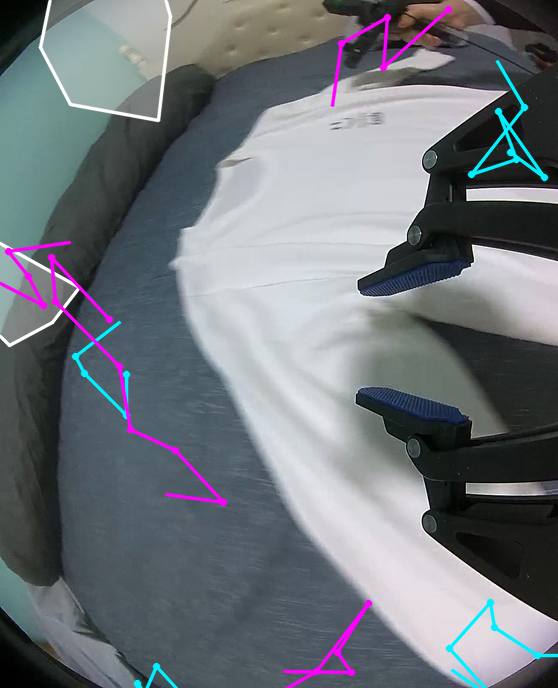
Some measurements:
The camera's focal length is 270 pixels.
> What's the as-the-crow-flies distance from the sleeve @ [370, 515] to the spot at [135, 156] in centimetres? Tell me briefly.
80.4 cm
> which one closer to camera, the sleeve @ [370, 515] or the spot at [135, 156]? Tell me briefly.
Going with the sleeve @ [370, 515].
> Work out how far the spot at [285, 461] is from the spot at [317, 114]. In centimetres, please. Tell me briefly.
Close to 44.1 cm.
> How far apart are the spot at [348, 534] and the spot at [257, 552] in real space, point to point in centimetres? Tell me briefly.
~7.8 cm
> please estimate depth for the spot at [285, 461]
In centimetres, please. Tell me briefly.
17.0 cm, roughly.
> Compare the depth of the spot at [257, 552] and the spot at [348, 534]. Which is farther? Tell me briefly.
the spot at [257, 552]
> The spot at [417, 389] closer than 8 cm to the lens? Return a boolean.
false
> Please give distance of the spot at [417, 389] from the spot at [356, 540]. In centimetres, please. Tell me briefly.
approx 10.4 cm
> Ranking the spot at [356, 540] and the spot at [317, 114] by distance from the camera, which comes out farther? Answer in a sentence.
The spot at [317, 114] is further away.
